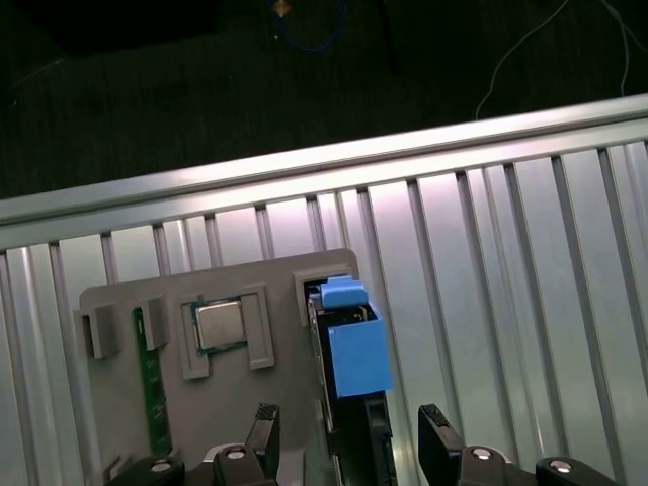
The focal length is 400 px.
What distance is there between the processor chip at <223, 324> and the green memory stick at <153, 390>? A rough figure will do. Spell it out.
sixty-five millimetres
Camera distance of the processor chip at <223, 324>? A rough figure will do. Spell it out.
two hundred eighty-five millimetres
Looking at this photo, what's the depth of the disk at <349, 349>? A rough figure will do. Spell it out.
one hundred forty-seven millimetres
